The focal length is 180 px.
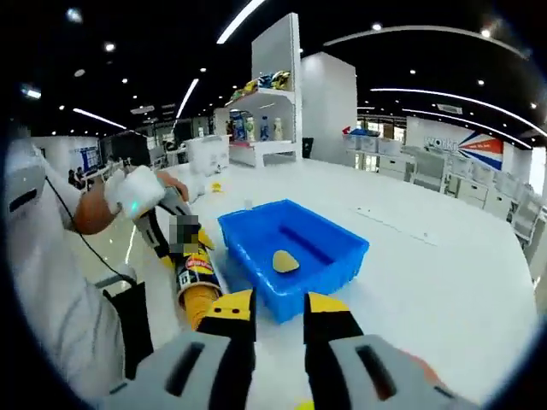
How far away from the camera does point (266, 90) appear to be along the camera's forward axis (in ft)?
3.297

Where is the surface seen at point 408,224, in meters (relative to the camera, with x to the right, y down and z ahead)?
(0.367, 0.055, 0.434)

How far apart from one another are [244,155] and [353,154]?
2107mm

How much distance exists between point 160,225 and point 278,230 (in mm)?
353

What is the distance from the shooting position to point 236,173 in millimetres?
1009

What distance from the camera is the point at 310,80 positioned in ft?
8.434

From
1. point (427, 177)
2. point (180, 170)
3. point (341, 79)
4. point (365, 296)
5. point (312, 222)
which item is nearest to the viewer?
point (365, 296)

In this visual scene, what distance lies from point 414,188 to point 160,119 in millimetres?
7648

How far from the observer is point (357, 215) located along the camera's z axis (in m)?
0.494

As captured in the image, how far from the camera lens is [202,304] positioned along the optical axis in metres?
0.168

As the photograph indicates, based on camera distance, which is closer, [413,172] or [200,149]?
[200,149]

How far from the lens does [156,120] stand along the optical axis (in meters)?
5.076

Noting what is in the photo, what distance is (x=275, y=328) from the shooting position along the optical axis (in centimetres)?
19.6

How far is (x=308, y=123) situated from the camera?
2893 millimetres

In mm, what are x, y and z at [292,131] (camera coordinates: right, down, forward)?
(73, -543, 1249)

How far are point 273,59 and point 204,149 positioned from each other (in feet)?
3.323

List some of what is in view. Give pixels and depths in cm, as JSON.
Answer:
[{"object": "blue box", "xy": [291, 252], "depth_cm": 34.9}]

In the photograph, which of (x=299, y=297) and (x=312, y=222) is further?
(x=312, y=222)
